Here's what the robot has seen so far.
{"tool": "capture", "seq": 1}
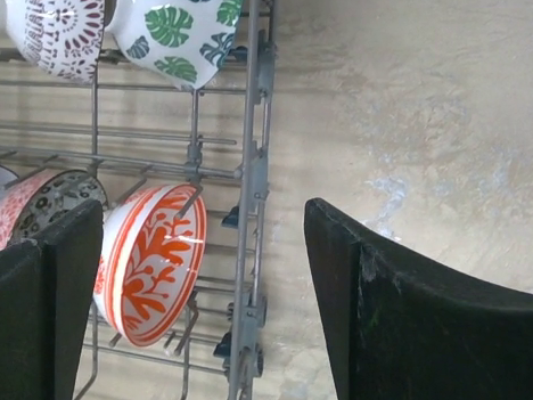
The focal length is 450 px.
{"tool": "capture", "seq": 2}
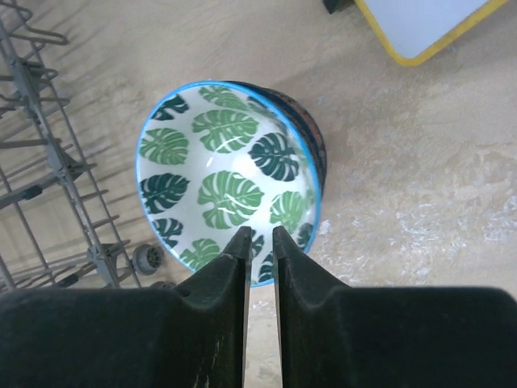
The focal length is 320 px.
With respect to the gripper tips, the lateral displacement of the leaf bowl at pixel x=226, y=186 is 2.5 cm left.
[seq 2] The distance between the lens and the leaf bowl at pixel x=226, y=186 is 22.8 cm.
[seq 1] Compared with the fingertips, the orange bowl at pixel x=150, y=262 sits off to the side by 3.7 cm left.
